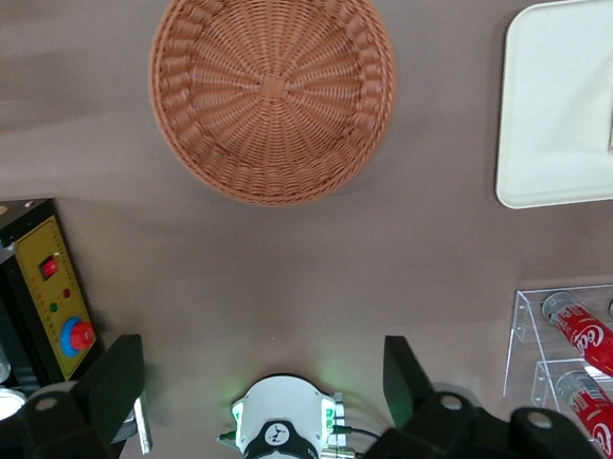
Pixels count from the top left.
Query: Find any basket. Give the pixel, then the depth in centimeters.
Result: <273, 78>, 51.8 centimeters
